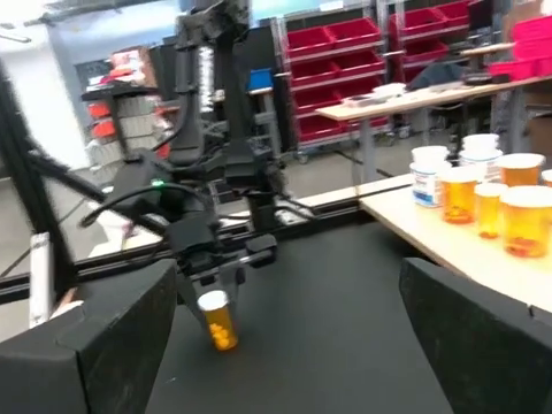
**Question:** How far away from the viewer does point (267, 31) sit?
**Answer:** 411 cm

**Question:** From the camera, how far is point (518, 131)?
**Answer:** 307 cm

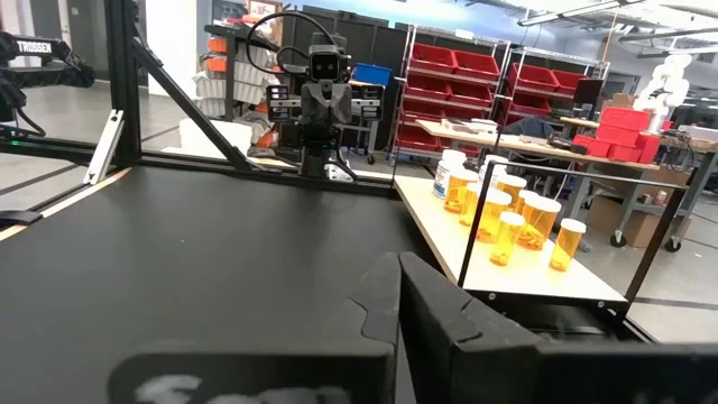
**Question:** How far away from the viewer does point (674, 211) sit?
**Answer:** 36 cm

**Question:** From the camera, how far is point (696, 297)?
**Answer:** 241 cm

